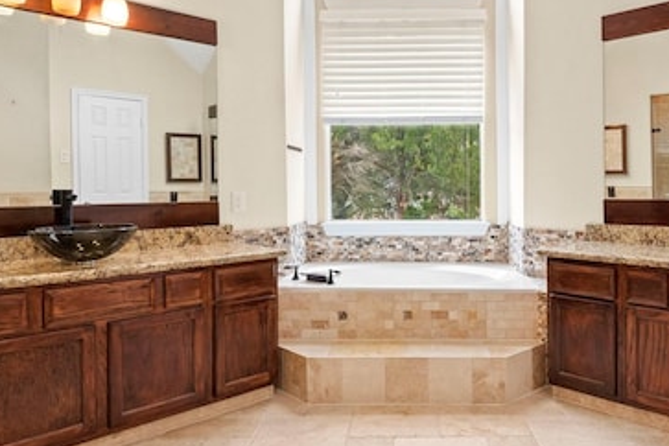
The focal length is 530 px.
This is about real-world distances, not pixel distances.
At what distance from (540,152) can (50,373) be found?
3.01 meters

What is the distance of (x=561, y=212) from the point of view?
3.43 m

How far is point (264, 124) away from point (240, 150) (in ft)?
0.78

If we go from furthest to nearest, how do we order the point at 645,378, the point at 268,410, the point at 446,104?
the point at 446,104, the point at 268,410, the point at 645,378

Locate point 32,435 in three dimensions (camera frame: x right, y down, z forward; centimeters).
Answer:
(-125, 88, 252)

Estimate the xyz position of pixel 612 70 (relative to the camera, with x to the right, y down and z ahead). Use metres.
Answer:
(1.79, -0.97, 3.12)

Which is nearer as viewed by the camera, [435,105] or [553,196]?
[553,196]

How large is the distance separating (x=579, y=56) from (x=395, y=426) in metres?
2.54

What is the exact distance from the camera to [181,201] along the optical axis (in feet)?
11.4

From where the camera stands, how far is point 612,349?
2.69 metres

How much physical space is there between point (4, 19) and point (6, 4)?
8 centimetres

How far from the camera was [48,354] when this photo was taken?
254 centimetres

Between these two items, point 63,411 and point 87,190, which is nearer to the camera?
point 63,411

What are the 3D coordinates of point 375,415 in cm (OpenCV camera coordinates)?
(23, 101, 291)

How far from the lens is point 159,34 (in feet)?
10.9

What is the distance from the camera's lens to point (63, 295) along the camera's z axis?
255 centimetres

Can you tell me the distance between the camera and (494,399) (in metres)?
2.91

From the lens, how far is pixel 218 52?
354 centimetres

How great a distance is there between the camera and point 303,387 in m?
3.10

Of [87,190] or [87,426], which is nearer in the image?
[87,426]

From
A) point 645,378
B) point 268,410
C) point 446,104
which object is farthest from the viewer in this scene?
point 446,104

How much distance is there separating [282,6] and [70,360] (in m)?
2.47

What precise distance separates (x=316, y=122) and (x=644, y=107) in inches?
94.3
